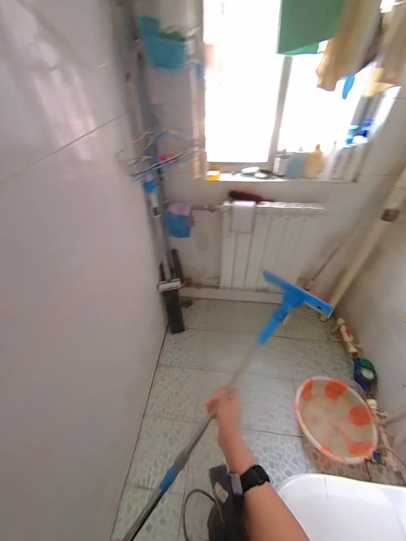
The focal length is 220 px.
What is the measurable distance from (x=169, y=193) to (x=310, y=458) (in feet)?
5.10

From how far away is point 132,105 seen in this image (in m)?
0.90

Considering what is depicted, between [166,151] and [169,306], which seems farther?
[169,306]

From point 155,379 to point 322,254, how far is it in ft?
4.39

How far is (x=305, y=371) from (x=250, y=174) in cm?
129.8

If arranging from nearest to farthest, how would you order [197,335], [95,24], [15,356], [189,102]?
[15,356]
[95,24]
[189,102]
[197,335]

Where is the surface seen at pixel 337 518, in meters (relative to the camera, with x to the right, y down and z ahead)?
(0.441, 0.813, 0.736)

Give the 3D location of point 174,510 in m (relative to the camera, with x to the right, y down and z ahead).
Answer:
(-0.137, 1.154, 1.080)

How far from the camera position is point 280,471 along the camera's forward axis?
3.809 feet

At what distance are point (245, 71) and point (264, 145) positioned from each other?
1.321ft

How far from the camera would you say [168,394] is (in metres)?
1.43

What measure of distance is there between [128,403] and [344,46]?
1.80m

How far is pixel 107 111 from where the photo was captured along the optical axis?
2.854 ft

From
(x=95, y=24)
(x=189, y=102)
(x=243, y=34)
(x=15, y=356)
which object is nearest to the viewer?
(x=15, y=356)

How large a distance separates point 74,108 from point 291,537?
1.79m

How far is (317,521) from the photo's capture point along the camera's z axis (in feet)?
2.42

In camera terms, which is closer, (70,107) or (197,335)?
(70,107)

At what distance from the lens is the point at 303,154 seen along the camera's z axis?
3.674 ft

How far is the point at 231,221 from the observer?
48.87 inches

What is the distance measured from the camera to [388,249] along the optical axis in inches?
46.64

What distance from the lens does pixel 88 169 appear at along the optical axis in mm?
1226

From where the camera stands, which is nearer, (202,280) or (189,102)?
(189,102)

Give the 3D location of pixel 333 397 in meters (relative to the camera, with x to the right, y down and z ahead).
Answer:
(0.766, 0.749, 1.322)
